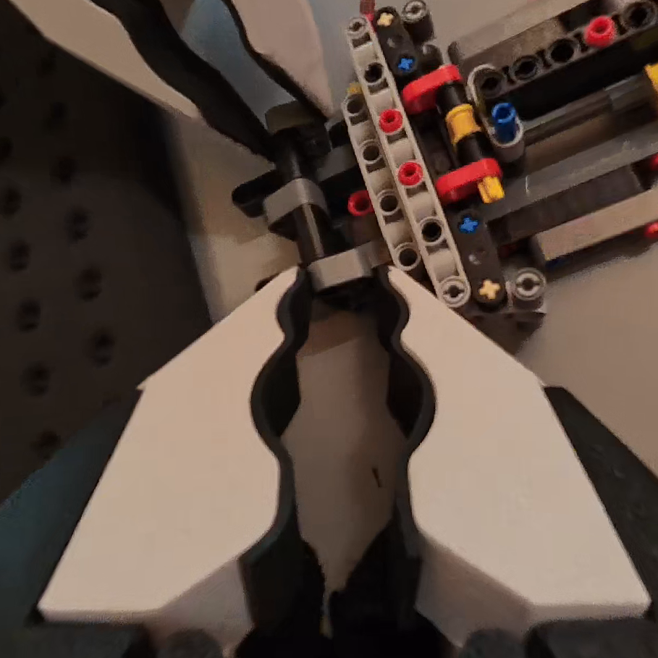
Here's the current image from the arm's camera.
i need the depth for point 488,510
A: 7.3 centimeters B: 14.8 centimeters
A: 7.3 centimeters
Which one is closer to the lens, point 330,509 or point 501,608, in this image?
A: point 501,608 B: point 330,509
A: point 501,608
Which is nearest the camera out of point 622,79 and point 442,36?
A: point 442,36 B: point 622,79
B: point 622,79
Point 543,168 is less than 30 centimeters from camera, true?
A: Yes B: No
A: Yes
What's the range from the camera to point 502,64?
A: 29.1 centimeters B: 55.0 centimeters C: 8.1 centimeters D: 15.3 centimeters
D: 15.3 centimeters
